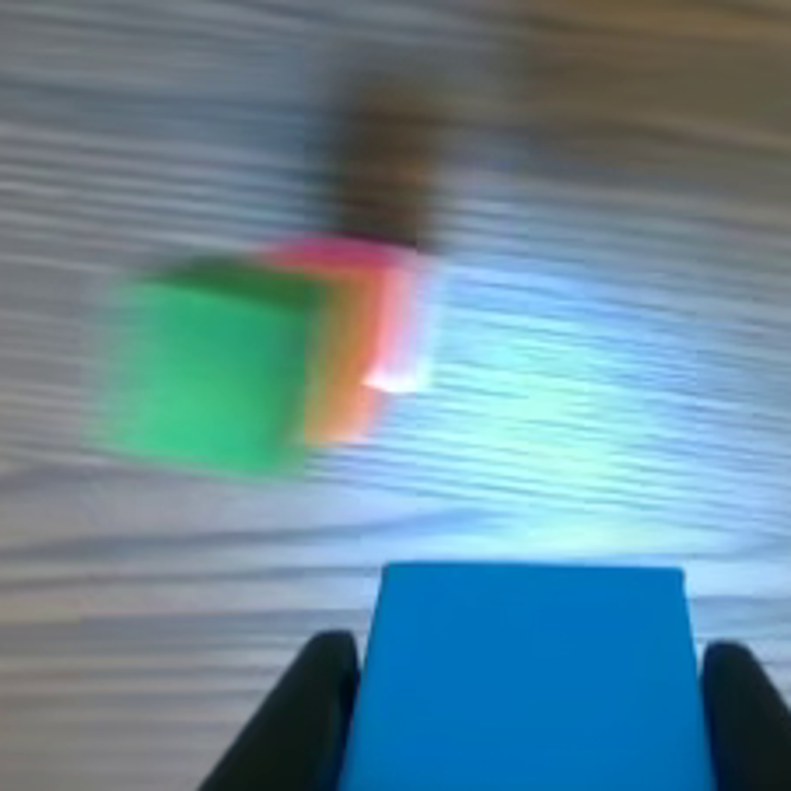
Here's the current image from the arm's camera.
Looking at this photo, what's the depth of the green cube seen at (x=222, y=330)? 15.9 cm
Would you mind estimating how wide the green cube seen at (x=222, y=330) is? 2.8 cm
